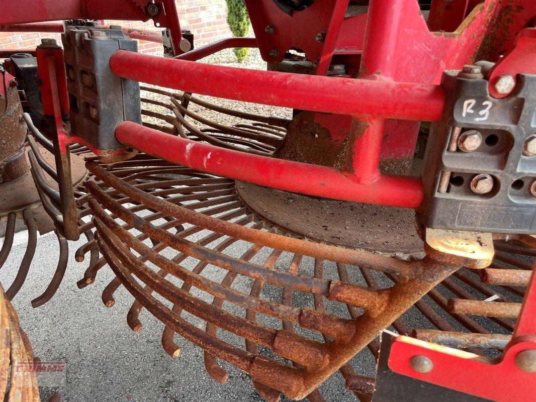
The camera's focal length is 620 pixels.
how long is the metal bracket with bolt holes near (99, 86) actually, not in the image Answer: 33 cm.
Say how far the metal bracket with bolt holes near (99, 86) is from the red tubular frame bar near (286, 88). Answer: 53 cm.
Please estimate how far the rusty curved bar near (262, 237) lies from the circular metal disc plate near (334, 219). Answer: 62 cm.
What depth does the camera see the red tubular frame bar near (286, 88) at? Answer: 129 cm.
Quick one: is the red tubular frame bar near (286, 88) under 10 cm wide? Return a boolean. Answer: True
width check, the rusty curved bar near (262, 237) vs 5 cm: is it wider
Return a boolean. Answer: False
Would you say the metal bracket with bolt holes near (99, 86) is wider than 30 cm? Return a boolean. Answer: False
